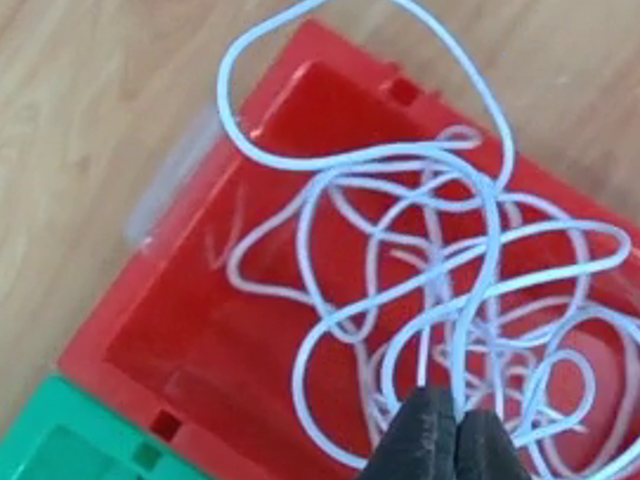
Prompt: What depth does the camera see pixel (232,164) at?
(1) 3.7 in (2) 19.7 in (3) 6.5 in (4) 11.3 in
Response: 4

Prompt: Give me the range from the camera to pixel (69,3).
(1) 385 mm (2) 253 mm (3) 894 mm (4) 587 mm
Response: 1

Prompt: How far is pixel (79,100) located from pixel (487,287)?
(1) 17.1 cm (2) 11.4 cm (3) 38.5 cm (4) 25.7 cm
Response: 1

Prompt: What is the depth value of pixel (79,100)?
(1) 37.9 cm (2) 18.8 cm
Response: 1

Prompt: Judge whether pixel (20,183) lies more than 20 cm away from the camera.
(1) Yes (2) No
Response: 1

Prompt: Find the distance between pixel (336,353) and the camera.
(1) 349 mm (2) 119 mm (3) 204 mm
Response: 1

